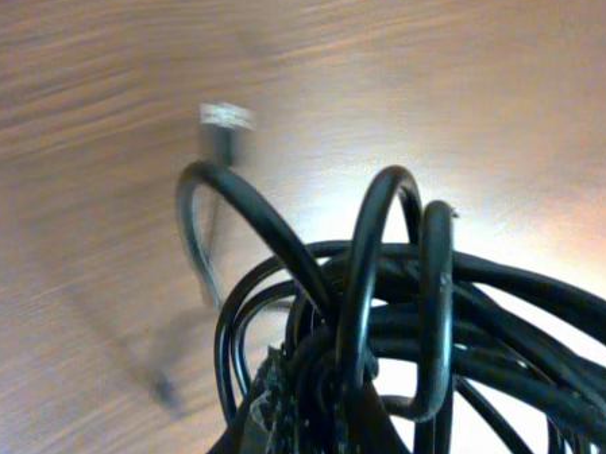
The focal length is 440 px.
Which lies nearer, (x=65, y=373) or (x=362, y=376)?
(x=362, y=376)

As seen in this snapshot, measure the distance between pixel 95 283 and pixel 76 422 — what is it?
0.071 m

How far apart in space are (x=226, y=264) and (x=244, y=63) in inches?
4.25

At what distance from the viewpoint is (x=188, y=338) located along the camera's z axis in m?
0.241

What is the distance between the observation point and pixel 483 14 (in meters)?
0.300

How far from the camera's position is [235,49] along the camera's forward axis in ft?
0.746

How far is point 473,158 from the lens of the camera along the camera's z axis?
317mm

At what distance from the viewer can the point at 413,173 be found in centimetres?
29.3

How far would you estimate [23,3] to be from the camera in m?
0.185

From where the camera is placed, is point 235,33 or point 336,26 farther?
point 336,26

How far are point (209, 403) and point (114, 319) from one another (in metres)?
0.075

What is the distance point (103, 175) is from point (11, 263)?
2.15 inches

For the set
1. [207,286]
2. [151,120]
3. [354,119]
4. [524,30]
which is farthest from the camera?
[524,30]

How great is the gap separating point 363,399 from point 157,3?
0.675ft

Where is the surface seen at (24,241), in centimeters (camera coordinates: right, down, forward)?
(-12.4, 0.7, 19.9)

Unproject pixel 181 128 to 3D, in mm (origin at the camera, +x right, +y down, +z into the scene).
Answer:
(-60, -49, 222)

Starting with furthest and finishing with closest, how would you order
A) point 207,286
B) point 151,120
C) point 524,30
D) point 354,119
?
point 524,30, point 354,119, point 207,286, point 151,120

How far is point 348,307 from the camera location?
0.083 meters

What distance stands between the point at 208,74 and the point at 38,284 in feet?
0.421

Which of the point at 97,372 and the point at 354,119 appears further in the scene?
the point at 354,119

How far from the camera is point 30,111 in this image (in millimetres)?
192

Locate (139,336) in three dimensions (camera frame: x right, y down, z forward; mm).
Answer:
(-84, 56, 229)

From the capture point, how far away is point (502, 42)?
1.025 ft
